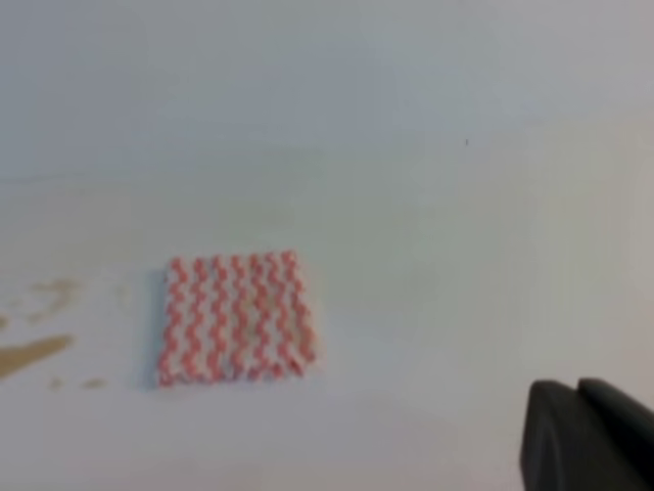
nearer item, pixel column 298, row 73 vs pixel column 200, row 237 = Pixel column 200, row 237
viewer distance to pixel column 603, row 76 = 61.7 cm
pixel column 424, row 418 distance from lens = 34.2 cm
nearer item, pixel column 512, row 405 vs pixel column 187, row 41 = Pixel column 512, row 405
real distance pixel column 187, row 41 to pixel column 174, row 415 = 33.7 cm
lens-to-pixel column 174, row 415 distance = 34.2 cm
